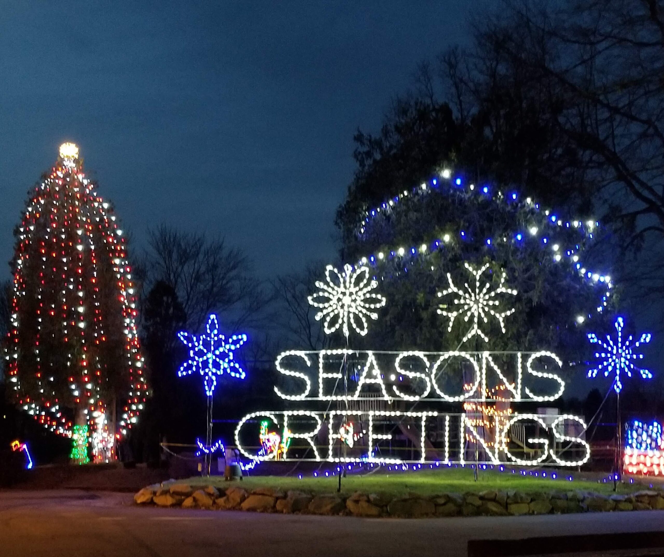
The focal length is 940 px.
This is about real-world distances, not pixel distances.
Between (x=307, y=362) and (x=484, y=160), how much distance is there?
28.3 feet

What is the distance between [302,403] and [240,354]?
10.2 meters

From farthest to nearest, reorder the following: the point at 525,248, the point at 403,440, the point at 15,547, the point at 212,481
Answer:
the point at 403,440 → the point at 525,248 → the point at 212,481 → the point at 15,547

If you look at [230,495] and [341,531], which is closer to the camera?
[341,531]

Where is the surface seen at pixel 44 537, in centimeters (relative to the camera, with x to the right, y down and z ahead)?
(-358, 322, 1164)

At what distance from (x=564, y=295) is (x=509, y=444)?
19.4ft

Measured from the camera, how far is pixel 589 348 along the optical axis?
22.9 meters

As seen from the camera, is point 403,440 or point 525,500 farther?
point 403,440

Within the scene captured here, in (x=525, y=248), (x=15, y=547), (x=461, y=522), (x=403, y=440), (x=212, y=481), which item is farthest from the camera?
(x=403, y=440)

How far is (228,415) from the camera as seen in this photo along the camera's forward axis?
31484 millimetres

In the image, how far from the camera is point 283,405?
31.0m

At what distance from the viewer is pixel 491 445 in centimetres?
1991

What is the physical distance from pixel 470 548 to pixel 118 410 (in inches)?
705

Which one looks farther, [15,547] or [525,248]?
[525,248]

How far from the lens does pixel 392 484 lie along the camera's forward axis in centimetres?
1648

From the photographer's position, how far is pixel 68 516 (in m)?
14.0

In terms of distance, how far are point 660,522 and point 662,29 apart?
11.3 meters

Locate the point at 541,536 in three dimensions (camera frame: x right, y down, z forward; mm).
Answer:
(2577, 3168, 11508)

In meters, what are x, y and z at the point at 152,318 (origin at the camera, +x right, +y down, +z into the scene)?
(-6.77, 1.53, 35.34)

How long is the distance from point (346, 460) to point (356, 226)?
30.1 ft

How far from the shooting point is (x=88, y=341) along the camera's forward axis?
2389cm

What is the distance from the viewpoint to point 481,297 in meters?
19.9

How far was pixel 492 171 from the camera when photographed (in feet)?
78.0
